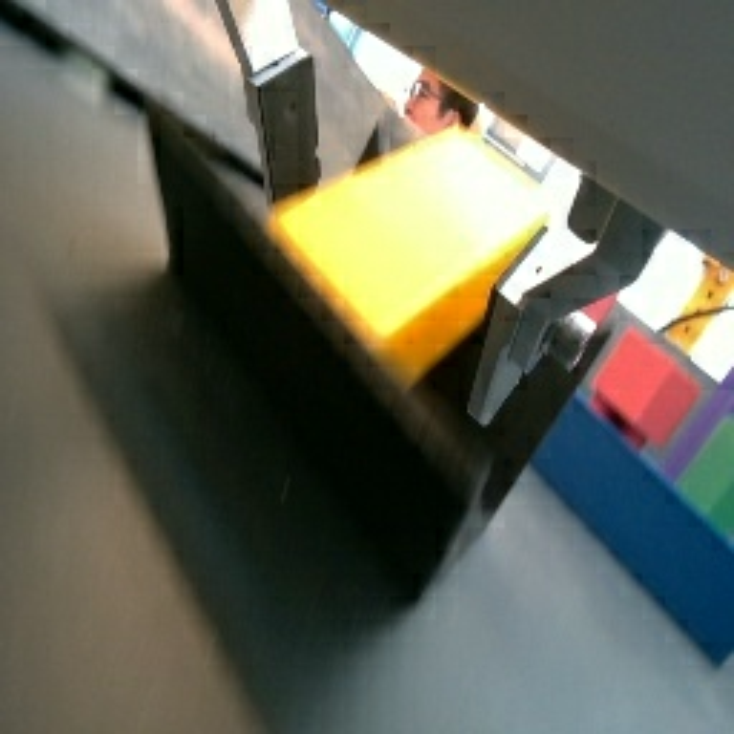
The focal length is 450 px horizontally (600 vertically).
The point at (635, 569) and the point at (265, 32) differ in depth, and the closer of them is the point at (265, 32).
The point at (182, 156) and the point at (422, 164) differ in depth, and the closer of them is the point at (182, 156).
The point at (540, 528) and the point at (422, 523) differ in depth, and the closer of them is the point at (422, 523).
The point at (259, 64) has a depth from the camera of 13.5cm.
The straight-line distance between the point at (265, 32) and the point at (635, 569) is 31.5cm.
